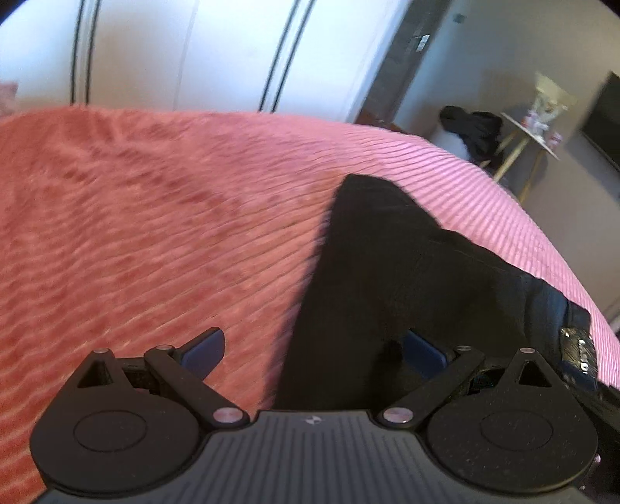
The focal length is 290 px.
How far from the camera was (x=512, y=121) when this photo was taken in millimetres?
1330

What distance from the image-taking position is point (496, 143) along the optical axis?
1.642 m

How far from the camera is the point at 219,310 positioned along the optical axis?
0.182 m

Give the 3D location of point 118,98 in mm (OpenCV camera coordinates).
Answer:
(-771, -669, 842)

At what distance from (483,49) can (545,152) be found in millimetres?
1057

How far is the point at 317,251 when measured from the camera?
0.802 ft

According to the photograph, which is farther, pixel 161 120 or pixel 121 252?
pixel 161 120

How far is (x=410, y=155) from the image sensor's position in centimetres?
49.7

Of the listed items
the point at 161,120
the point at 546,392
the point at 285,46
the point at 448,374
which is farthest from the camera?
the point at 285,46

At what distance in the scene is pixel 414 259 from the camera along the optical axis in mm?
203

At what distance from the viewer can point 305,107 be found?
52.59 inches

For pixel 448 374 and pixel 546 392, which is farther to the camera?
pixel 448 374

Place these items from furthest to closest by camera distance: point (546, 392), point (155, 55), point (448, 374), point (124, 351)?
point (155, 55)
point (124, 351)
point (448, 374)
point (546, 392)

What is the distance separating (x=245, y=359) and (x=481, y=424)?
140 mm

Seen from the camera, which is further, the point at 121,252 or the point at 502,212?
the point at 502,212

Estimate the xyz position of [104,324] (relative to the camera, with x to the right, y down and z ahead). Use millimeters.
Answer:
(-126, 36, 145)

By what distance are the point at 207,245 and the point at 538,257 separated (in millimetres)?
468

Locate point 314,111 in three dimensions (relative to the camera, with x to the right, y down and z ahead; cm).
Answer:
(1.4, -80.1, 137.7)

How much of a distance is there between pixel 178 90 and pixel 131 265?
3.800 ft

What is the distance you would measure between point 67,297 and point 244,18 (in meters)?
1.243

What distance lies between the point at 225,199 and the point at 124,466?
235 mm

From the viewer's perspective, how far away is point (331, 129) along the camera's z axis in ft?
1.524

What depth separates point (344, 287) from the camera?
0.182m
